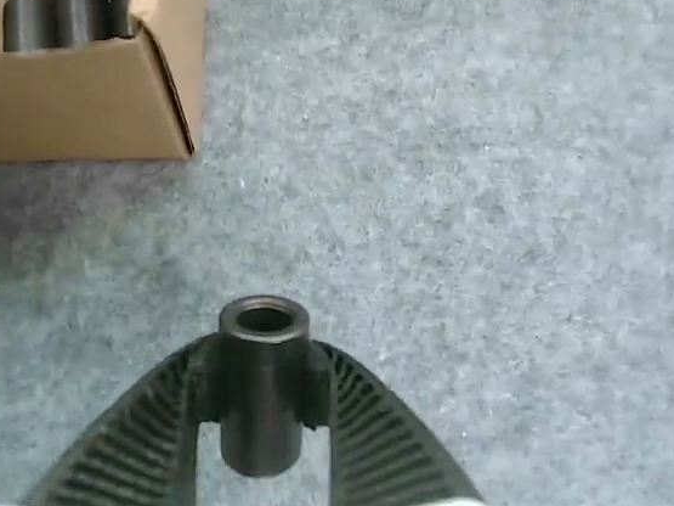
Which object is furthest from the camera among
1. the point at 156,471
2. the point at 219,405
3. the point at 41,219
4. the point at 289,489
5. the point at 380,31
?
the point at 380,31

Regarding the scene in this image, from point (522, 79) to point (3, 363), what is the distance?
20.9cm

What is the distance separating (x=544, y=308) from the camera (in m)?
0.186

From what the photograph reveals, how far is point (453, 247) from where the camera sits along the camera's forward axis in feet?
0.626

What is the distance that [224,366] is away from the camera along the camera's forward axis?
0.374 feet

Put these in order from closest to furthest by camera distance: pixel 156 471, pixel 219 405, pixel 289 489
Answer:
pixel 156 471, pixel 219 405, pixel 289 489

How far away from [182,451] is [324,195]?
117mm

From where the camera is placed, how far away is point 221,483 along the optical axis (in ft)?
0.534

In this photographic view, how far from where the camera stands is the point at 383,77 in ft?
0.696

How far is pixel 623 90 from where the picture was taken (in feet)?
0.707

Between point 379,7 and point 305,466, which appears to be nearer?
point 305,466

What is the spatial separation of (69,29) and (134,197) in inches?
2.25

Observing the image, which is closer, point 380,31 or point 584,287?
point 584,287

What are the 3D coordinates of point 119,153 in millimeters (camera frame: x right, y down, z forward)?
(-74, -34, 186)

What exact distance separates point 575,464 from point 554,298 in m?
0.052

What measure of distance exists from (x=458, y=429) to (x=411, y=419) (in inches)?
3.16

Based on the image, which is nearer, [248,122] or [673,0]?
[248,122]

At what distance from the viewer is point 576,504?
0.166 metres

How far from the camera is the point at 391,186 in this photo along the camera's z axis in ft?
0.646

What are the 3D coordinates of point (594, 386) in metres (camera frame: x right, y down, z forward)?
(0.083, 0.043, 0.178)

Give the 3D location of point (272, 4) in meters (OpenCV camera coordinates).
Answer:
(-0.026, -0.100, 0.221)

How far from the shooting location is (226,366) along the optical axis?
0.373ft

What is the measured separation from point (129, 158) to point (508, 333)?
14.2 centimetres
